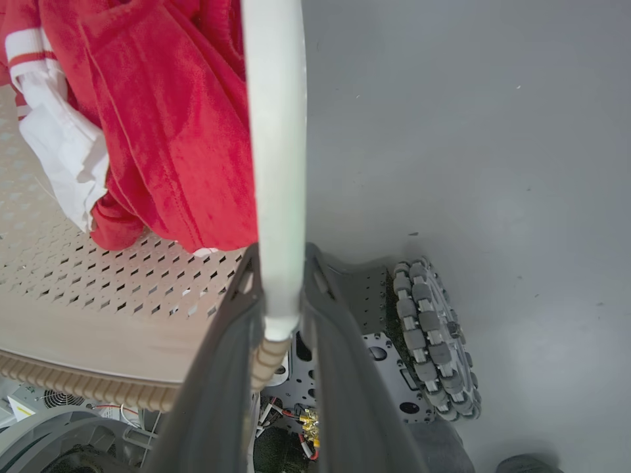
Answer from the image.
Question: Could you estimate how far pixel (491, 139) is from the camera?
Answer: 43.5cm

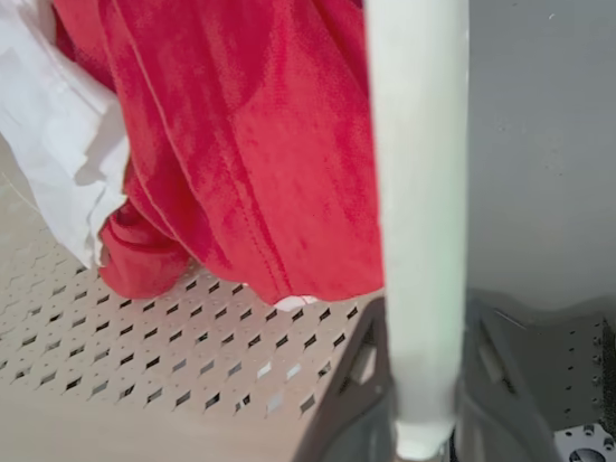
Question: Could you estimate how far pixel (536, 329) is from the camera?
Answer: 49.2cm

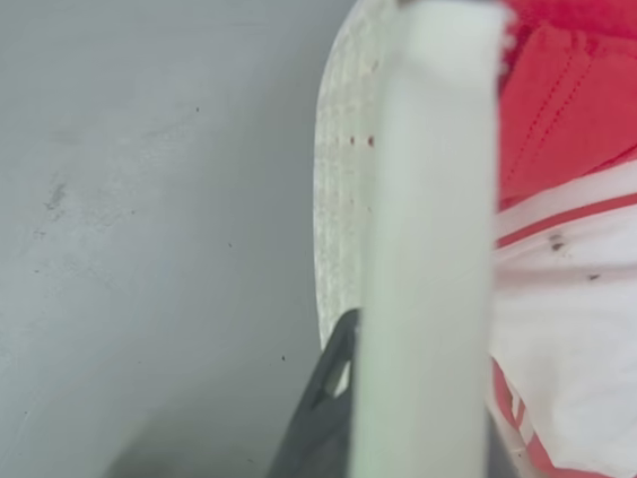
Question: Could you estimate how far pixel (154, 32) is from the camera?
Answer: 36.7cm

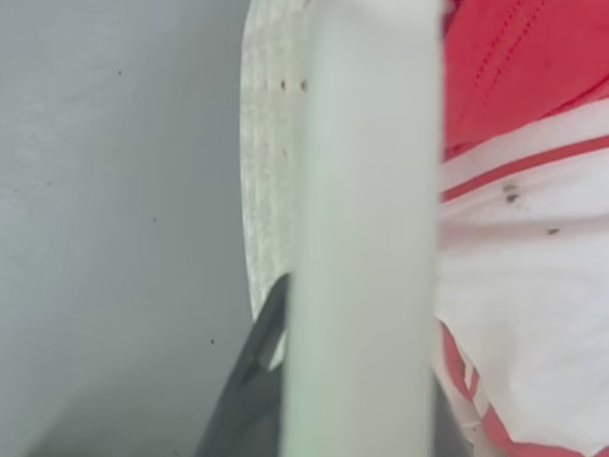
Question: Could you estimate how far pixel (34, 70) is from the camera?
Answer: 36.0cm

